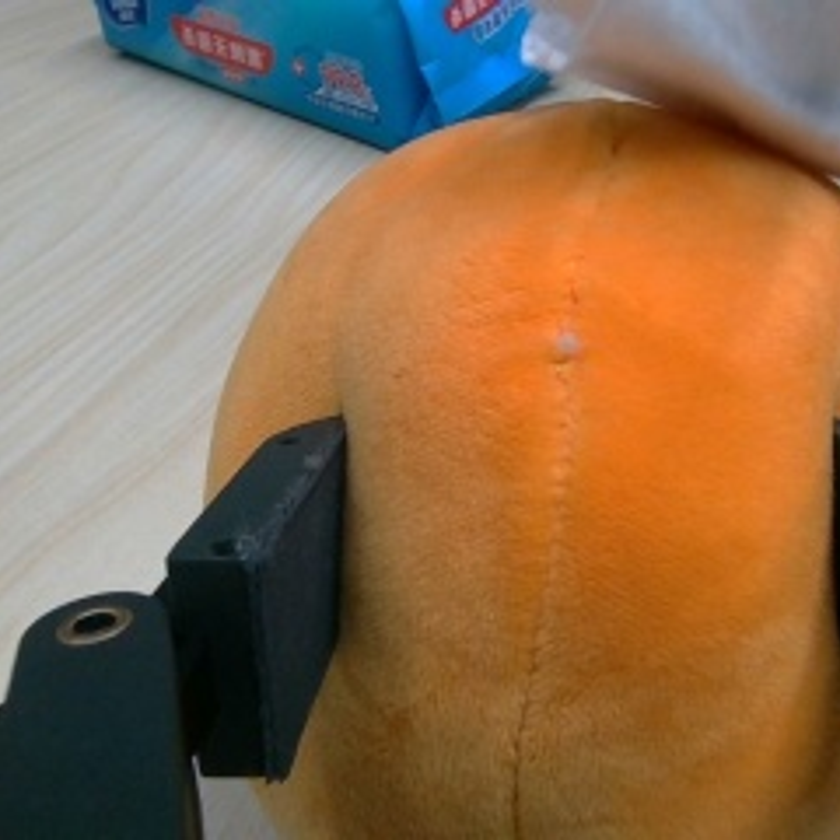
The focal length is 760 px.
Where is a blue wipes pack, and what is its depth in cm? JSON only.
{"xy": [383, 68], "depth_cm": 27.8}
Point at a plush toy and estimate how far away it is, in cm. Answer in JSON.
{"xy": [589, 306], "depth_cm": 7.8}
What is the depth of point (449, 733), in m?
0.075
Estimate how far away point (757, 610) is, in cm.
7.4
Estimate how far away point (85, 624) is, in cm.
6.2
